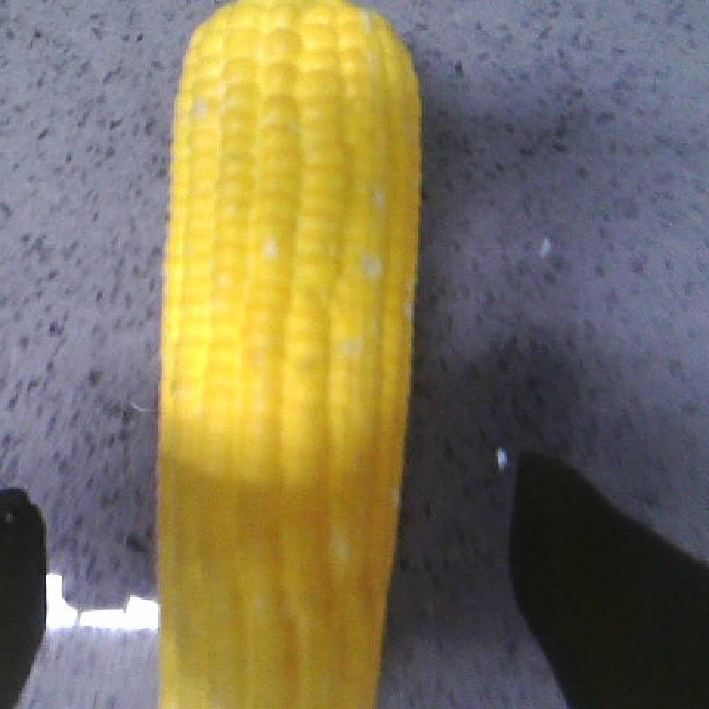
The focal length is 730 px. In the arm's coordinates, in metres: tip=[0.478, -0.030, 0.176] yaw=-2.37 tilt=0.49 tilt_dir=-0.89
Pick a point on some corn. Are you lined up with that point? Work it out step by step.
Corn: at (290, 327)
Spot straight below the gripper: (285, 529)
Error right in the picture ≈ 0.002 m
Error up in the picture ≈ 0.035 m
Picture right, in the arm's axes = (cos(yaw), sin(yaw)) = (cos(-2.37), sin(-2.37)) = (-0.717, -0.697)
Picture up, in the arm's axes = (-sin(yaw), cos(yaw)) = (0.697, -0.717)
Move = error right × picture right + error up × picture up = 0.002 × (-0.717, -0.697) + 0.035 × (0.697, -0.717) = (0.023, -0.026) m
Goal = tip + move = (0.478, -0.030) + (0.023, -0.026) = (0.501, -0.056) m
Distance to move = √(0.023² + (-0.026)²) = 0.035 m
Lined up (within 0.02 m)? 0.035 ≥ 0.02, so no
